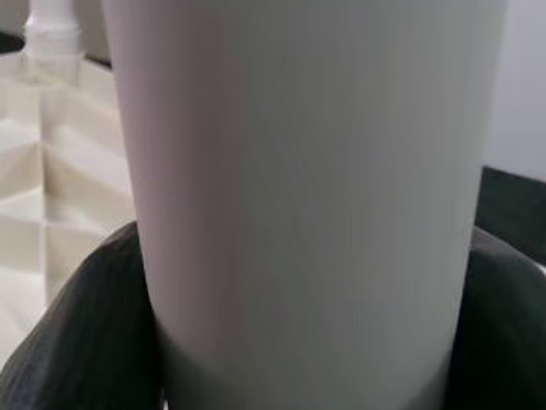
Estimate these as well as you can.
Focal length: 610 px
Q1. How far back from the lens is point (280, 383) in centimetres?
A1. 6.2

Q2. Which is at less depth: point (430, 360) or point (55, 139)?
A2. point (430, 360)

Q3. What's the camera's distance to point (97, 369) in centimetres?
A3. 5.9

